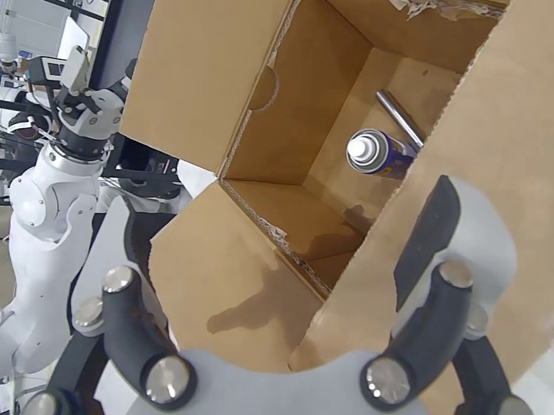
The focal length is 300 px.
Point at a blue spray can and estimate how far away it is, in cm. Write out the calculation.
Position in the image: (372, 151)
Edge pixels: (368, 173), (389, 135)
Size in the image = √((389 - 368)² + (173 - 135)²) = 43 px
Physical size ≈ 3.9 cm
Distance = focal length · physical size / size in the image = 300 · 3.9 / 43 = 27.2 cm
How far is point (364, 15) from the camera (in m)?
0.289
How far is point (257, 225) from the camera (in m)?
0.296
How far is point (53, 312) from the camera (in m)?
0.469
